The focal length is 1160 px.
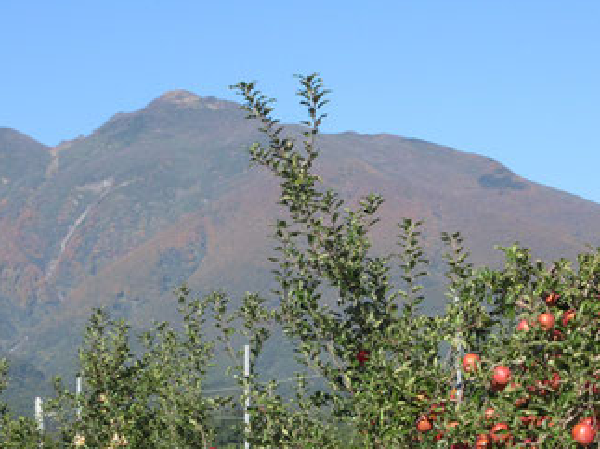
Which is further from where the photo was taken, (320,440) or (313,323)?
(313,323)

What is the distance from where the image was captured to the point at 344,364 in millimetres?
8401

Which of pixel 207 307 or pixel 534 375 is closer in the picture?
pixel 534 375

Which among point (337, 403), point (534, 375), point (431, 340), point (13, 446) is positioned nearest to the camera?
point (534, 375)

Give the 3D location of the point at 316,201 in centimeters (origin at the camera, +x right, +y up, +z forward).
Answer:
(12, 16, 838)

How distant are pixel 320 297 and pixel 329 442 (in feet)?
4.35

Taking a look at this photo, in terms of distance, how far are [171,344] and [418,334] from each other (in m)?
6.37

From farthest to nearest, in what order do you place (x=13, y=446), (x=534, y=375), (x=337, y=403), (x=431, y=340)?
(x=13, y=446) > (x=337, y=403) > (x=431, y=340) > (x=534, y=375)

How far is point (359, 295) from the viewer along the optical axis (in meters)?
8.42

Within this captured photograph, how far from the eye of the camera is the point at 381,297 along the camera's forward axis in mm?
8362

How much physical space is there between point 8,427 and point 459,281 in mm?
6523

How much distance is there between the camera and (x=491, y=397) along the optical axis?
5902 mm

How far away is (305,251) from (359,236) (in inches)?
20.1

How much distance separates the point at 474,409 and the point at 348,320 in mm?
3068

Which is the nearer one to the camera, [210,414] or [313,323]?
[313,323]

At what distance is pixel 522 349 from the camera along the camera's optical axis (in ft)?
19.5

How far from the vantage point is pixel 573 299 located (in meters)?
6.16

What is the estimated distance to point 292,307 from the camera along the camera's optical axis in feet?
27.9

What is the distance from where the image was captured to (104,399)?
503 inches

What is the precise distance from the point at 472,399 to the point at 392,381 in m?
0.56

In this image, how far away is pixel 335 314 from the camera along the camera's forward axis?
8556mm

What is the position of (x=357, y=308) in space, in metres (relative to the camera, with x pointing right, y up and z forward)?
(0.42, -0.62, 8.41)

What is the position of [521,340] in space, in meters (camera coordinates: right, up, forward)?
(1.15, -0.60, 5.95)
